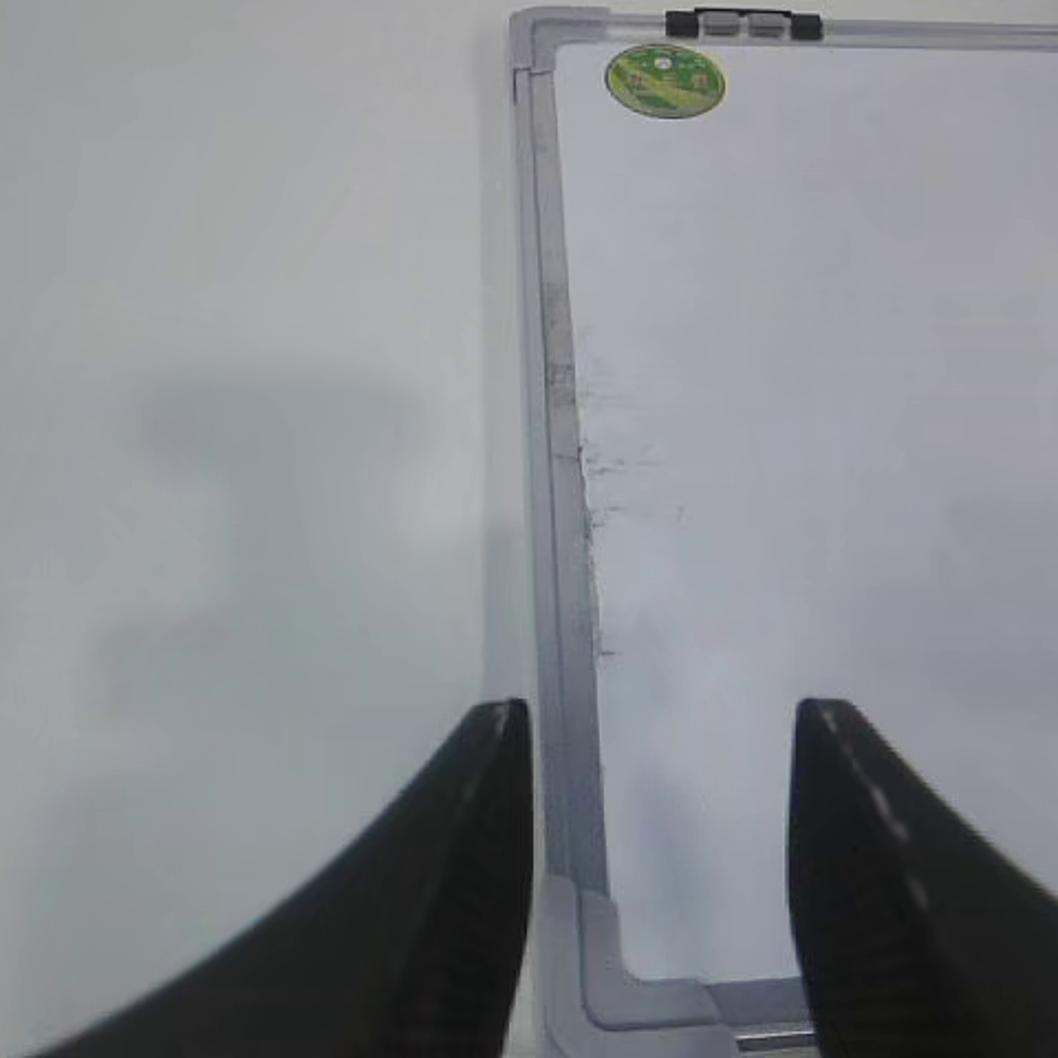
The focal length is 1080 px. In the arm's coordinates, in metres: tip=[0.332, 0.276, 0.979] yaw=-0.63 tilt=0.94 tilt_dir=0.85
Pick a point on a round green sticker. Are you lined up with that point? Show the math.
Round green sticker: pixel (653, 78)
Going straight down, the gripper lands at: (559, 1027)
Error right in the image ≈ 0.022 m
Error up in the image ≈ 0.396 m
Image right, in the arm's axes = (cos(yaw), sin(yaw)) = (cos(-0.63), sin(-0.63)) = (0.808, -0.589)
Image up, in the arm's axes = (-sin(yaw), cos(yaw)) = (0.589, 0.808)
Move = error right * image right + error up * image up = 0.022 * (0.808, -0.589) + 0.396 * (0.589, 0.808) = (0.251, 0.307) m
Target = tip + move = (0.332, 0.276) + (0.251, 0.307) = (0.583, 0.583) m
Length of the move = sqrt(0.251^2 + 0.307^2) = 0.397 m
Lined up (within 0.02 m)? 0.397 >= 0.02, so no
